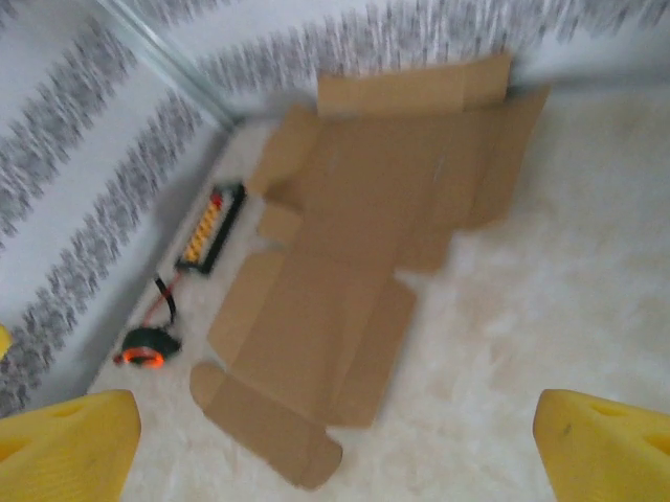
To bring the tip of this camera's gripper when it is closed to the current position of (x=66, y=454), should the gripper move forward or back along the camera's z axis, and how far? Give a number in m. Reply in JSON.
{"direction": "back", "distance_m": 0.023}

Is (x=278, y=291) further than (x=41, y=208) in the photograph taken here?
No

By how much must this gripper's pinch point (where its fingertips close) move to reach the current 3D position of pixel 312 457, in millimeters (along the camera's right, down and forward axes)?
(-20, 135, 252)

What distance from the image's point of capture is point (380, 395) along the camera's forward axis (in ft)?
1.10

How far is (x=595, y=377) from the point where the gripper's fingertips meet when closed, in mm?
244

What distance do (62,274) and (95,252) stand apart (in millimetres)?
54

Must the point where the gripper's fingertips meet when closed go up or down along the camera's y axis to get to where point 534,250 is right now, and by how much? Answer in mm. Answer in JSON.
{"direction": "up", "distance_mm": 39}

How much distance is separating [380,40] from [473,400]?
0.38 metres

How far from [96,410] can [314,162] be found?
1.571 ft

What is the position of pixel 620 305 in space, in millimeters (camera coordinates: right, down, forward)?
(192, 34, 275)

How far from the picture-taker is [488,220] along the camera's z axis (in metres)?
0.35

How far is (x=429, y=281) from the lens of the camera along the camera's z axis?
36.3cm

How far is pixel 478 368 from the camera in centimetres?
30.6

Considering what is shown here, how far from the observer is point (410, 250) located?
388 mm

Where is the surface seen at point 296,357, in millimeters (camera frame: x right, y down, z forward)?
(-38, 100, 404)

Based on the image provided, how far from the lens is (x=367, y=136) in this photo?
49.8 cm

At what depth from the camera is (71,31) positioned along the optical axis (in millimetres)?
553

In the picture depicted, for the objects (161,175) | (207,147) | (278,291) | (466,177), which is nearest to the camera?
(466,177)

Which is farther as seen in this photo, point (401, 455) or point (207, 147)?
point (207, 147)

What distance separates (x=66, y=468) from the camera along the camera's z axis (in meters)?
0.07

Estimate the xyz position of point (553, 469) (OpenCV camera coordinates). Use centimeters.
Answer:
(4.7, 4.6, 8.8)

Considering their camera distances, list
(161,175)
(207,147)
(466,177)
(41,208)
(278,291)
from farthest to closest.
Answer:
1. (207,147)
2. (161,175)
3. (41,208)
4. (278,291)
5. (466,177)

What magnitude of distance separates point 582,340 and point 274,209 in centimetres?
35.1

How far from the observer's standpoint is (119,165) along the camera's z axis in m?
0.62

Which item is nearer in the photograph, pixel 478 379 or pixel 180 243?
pixel 478 379

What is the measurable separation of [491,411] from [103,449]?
26.9 centimetres

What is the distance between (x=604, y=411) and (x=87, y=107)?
688 mm
